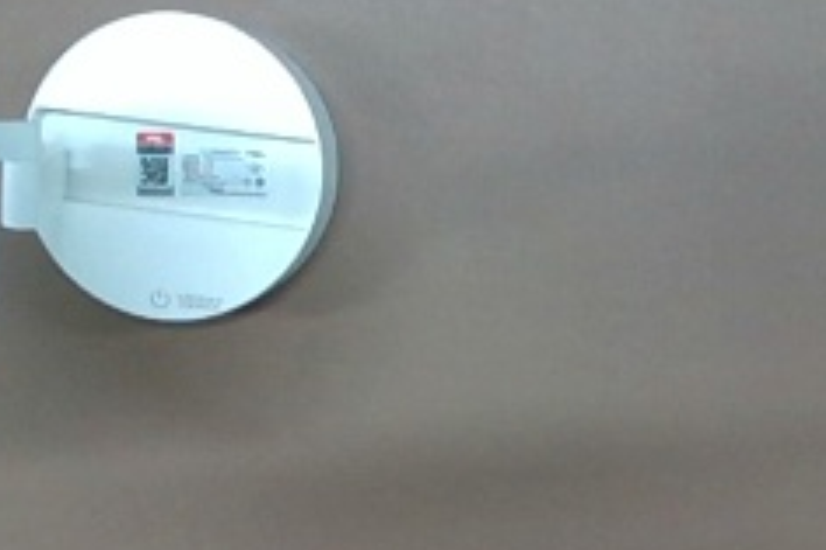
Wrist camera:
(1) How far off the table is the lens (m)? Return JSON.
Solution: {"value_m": 0.544}
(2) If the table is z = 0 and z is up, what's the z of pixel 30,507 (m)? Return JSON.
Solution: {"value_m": 0.000}
